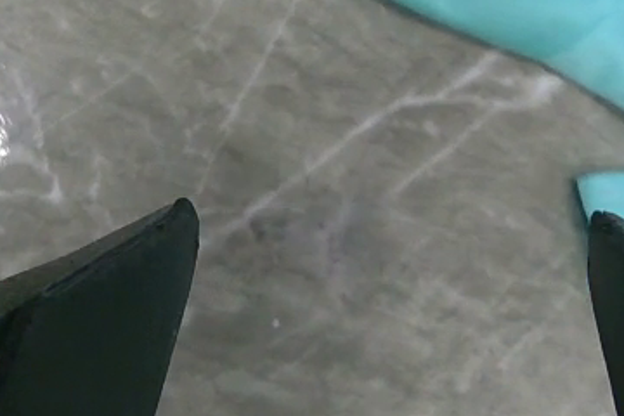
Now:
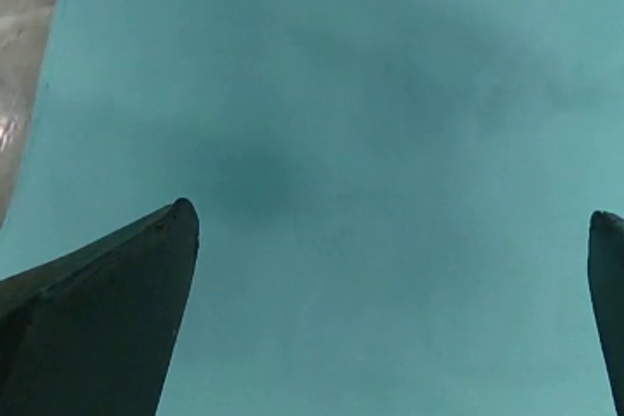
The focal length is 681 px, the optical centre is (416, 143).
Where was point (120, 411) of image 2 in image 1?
on the gripper
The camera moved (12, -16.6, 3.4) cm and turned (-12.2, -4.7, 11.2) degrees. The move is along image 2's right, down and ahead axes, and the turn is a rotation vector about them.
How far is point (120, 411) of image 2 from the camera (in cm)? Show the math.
Match in image 1: it moves with the camera, so can't triangulate
Estimated depth ≈ 11.3 cm
